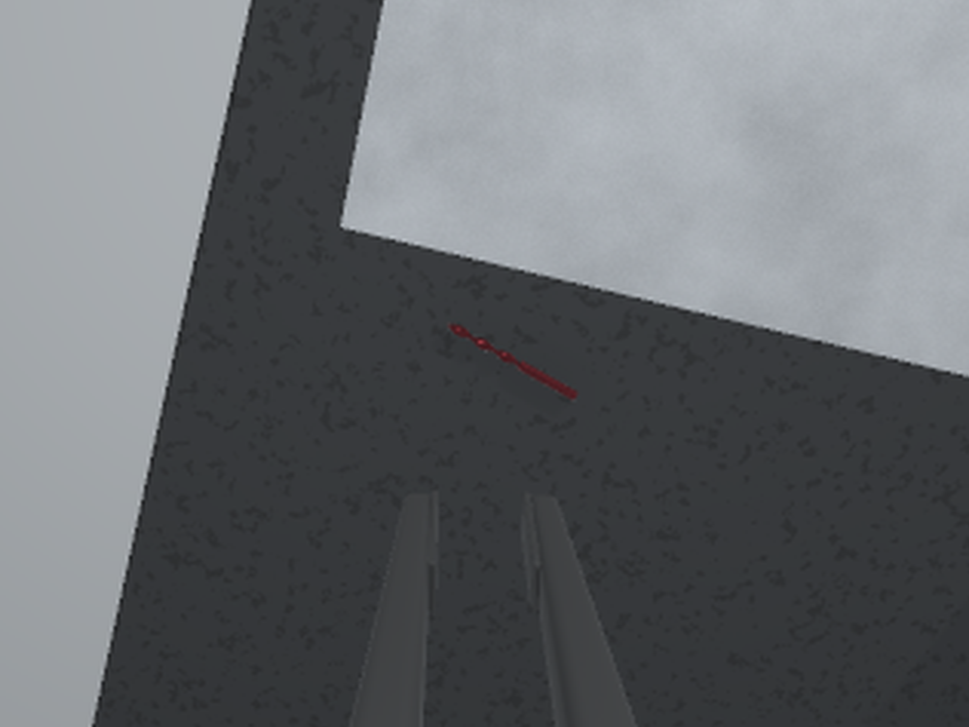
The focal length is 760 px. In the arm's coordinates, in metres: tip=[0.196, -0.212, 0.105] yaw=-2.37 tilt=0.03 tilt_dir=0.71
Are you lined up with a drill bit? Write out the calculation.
Drill bit: at (516, 363)
Going straight down, the gripper lands at: (481, 349)
Error right in the picture ≈ 0.012 m
Error up in the picture ≈ -0.003 m
Picture right, in the arm's axes = (cos(yaw), sin(yaw)) = (cos(-2.37), sin(-2.37)) = (-0.717, -0.697)
Picture up, in the arm's axes = (-sin(yaw), cos(yaw)) = (0.697, -0.717)
Move = error right × picture right + error up × picture up = 0.012 × (-0.717, -0.697) + (-0.003) × (0.697, -0.717) = (-0.011, -0.006) m
Target = tip + move = (0.196, -0.212) + (-0.011, -0.006) = (0.185, -0.218) m
Distance to move = √((-0.011)² + (-0.006)²) = 0.013 m
Lined up (within 0.02 m)? 0.013 < 0.02, so yes
